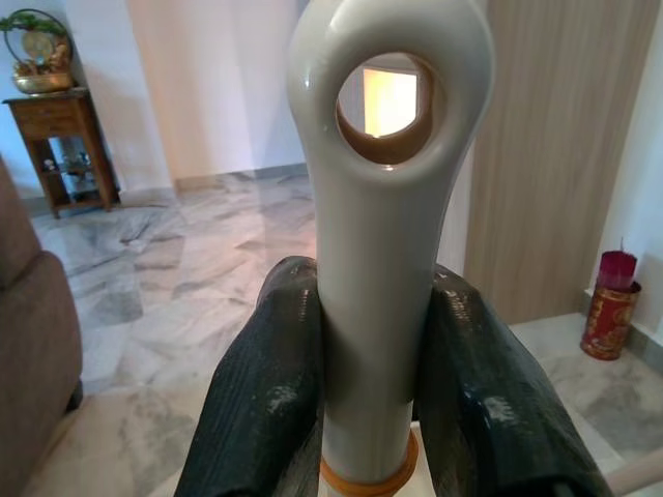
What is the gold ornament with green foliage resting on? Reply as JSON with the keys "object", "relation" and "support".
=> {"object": "gold ornament with green foliage", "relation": "on", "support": "wooden side table"}
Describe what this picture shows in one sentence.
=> Two dark gripper fingers hold a pale, glossy handle-like object with a hole in its end, in a room with a marble-look floor, white walls and a wooden side table.
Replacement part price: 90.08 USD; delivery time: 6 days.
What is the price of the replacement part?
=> The replacement part costs 90.08 USD.
Depth reading at the point located at (382,208)? Report lengths in centimetres.
=> 6.4
